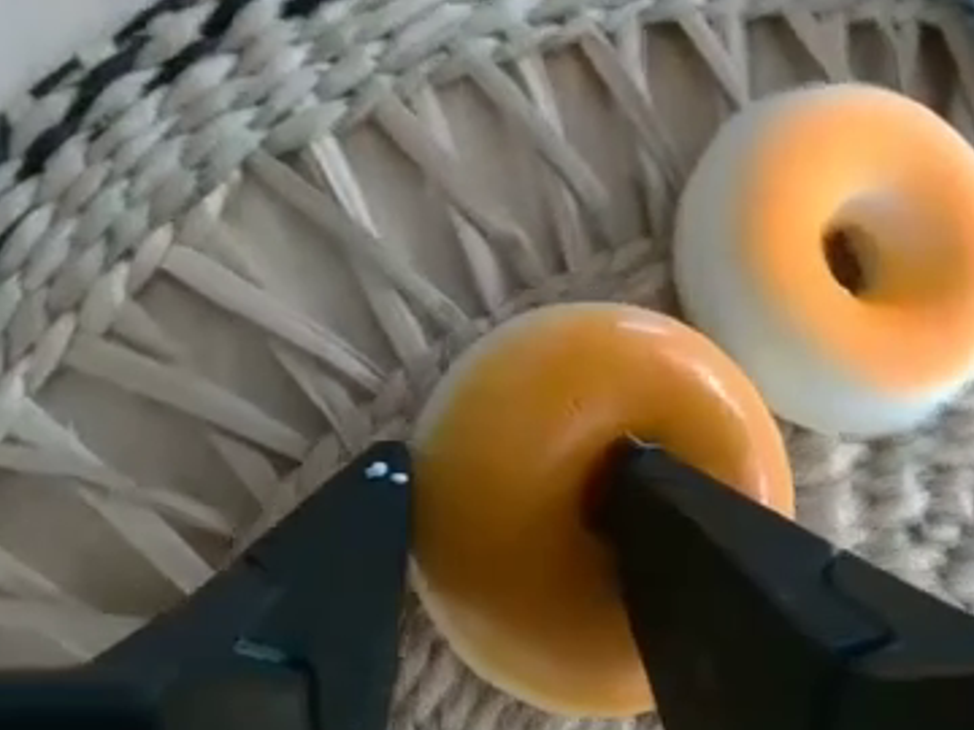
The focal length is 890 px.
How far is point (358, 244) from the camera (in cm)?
12.0
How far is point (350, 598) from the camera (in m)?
0.071
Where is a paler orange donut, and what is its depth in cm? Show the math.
Position in the image: (585, 374)
Endpoints: (463, 656), (700, 333)
Apparent size = sqrt((700 - 463)^2 + (656 - 333)^2) = 401 px
Physical size ≈ 4.6 cm
Distance = focal length * physical size / apparent size = 890 * 4.6 / 401 = 10.2 cm
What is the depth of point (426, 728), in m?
0.112
